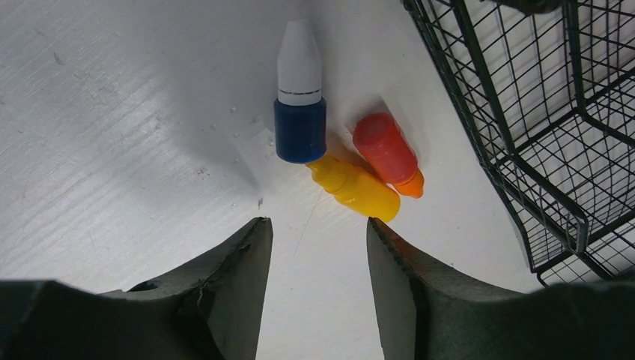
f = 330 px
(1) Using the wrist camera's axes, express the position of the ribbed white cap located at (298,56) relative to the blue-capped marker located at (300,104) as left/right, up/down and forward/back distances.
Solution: Left 0.0 inches, up 0.6 inches, back 0.2 inches.
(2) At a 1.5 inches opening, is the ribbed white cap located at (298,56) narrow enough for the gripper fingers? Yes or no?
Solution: Yes.
